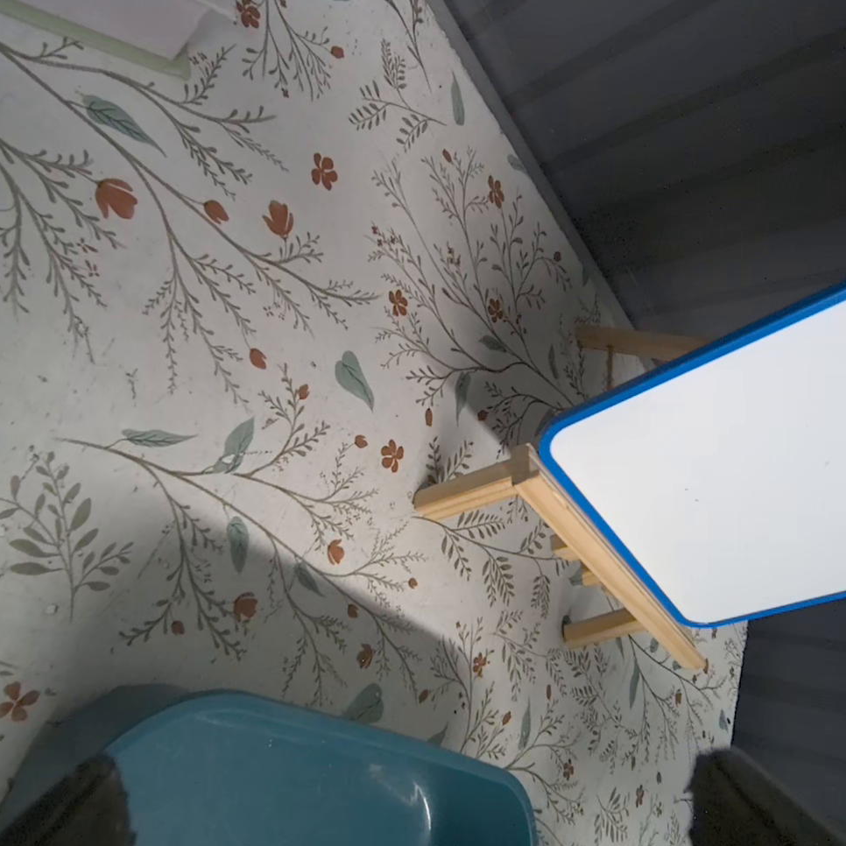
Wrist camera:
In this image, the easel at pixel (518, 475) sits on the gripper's right.
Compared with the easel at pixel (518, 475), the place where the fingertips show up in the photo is lower.
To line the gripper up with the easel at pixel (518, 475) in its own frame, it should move 5.5 centimetres right and 4.8 centimetres down.
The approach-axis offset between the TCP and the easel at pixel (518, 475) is 17.9 centimetres.
